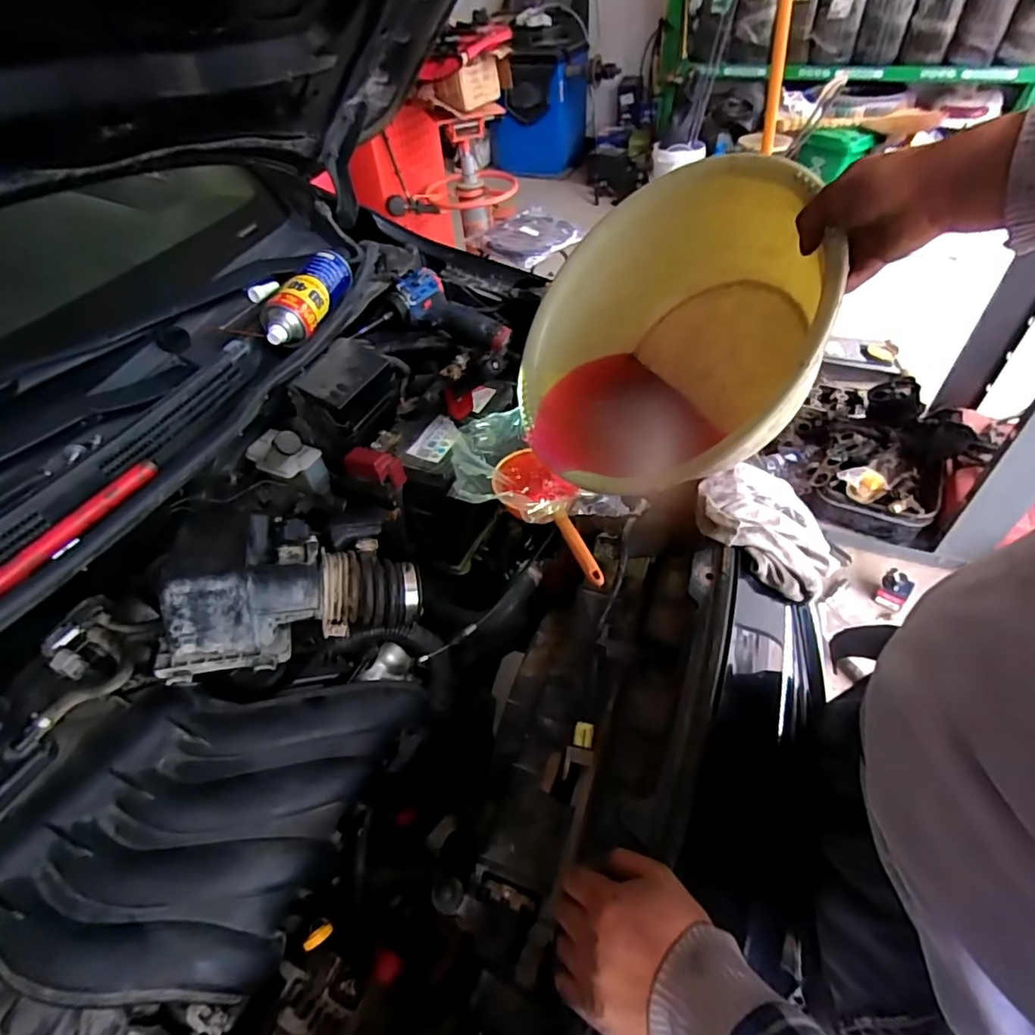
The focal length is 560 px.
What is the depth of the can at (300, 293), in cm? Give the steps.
Endpoints: (346, 260), (266, 340)
Real span ≈ 15.8 cm
Span in the image = sqrt((346 - 266)^2 + (340 - 260)^2) = 113 px
Depth = focal length * real span / span in the image = 560 * 15.8 / 113 = 78.3 cm
